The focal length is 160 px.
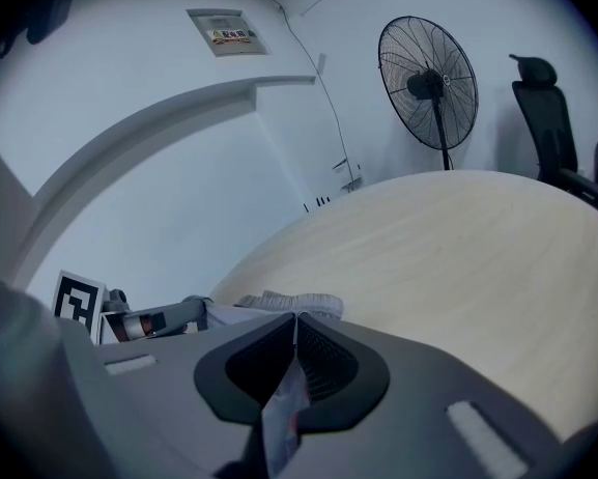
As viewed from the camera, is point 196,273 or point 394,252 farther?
point 196,273

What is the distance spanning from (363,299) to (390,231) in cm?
15.2

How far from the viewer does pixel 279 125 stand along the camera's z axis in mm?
871

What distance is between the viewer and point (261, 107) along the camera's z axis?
792mm

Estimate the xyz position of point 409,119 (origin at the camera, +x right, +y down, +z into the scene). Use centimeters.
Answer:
(53.3, -57.2, 53.8)

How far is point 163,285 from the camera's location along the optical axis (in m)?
0.597

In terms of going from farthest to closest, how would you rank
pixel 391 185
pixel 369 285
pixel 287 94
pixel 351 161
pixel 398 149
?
pixel 351 161 > pixel 398 149 > pixel 287 94 > pixel 391 185 > pixel 369 285

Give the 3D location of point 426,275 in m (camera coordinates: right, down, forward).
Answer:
(0.175, 0.050, 0.177)

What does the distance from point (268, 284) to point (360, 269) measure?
189mm

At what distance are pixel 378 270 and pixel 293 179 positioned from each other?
3.246 feet

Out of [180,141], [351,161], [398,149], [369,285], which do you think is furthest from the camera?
[351,161]

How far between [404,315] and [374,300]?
44mm

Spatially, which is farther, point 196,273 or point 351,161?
point 351,161

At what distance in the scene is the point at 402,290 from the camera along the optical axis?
181 mm

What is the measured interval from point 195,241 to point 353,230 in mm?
736

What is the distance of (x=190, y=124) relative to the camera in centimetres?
60.4

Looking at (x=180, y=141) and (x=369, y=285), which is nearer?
(x=369, y=285)

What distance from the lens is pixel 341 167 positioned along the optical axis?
1.250 metres

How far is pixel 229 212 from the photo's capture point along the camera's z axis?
0.809 meters

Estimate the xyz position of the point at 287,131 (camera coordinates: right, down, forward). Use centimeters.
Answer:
(-7.6, -72.2, 91.3)

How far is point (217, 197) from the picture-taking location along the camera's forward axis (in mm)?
757

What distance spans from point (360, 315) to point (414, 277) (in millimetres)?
92

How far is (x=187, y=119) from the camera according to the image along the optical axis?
0.586m
